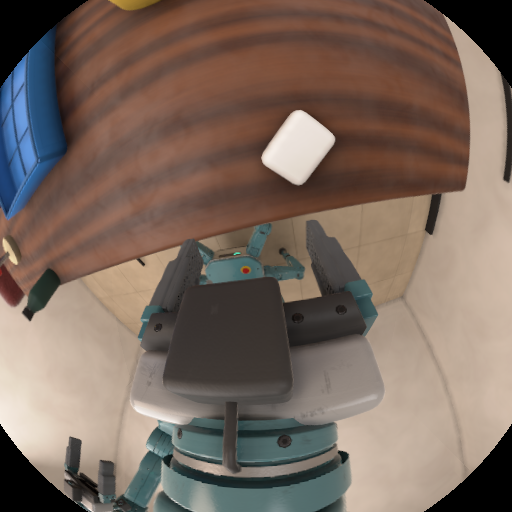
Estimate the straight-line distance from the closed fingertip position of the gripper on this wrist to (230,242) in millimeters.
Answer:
943

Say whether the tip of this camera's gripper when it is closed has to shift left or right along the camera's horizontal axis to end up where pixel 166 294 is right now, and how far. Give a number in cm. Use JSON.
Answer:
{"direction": "left", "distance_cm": 5.1}

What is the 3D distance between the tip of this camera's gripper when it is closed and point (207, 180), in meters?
0.07

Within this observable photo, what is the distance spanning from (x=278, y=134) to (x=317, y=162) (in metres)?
0.04

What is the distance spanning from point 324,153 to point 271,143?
0.04 meters

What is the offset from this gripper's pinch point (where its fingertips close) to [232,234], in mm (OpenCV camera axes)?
(-131, -112, 896)

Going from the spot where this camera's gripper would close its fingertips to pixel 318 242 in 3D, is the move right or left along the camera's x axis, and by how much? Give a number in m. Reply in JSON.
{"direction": "right", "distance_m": 0.046}

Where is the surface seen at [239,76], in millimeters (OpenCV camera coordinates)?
(-14, -154, 104)

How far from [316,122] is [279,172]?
0.06 m

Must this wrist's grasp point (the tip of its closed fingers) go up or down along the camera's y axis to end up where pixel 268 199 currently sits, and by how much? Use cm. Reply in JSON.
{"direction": "up", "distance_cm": 4.5}

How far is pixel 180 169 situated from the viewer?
0.510 ft

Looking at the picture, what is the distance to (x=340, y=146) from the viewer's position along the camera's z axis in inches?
5.66

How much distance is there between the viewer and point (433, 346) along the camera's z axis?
962mm

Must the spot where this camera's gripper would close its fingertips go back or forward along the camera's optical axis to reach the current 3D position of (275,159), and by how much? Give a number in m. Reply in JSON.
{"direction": "back", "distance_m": 0.023}

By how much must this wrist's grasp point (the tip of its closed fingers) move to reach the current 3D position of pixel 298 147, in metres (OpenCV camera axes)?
(0.038, -0.076, -0.029)

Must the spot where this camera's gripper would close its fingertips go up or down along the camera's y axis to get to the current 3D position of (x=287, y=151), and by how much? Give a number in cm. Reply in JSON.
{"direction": "up", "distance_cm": 7.3}

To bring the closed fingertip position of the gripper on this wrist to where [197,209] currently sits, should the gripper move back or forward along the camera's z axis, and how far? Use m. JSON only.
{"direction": "forward", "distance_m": 0.025}

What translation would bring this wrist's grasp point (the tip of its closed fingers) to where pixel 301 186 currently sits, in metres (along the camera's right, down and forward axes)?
(0.049, -0.057, 0.013)

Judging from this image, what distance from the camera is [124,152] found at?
5.34 inches

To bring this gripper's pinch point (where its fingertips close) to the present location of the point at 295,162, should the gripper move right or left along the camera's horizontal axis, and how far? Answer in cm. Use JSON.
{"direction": "right", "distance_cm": 3.7}
